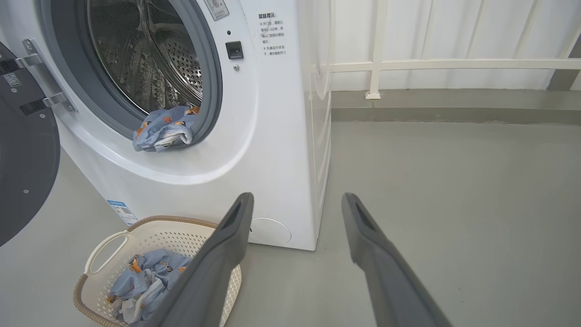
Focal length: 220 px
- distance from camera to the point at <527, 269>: 43.4 centimeters.
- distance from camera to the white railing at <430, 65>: 92.5 centimeters.
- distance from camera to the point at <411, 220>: 57.1 centimeters.
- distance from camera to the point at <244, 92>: 33.1 centimeters.
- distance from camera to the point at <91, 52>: 42.3 centimeters.
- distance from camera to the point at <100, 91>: 43.4 centimeters.
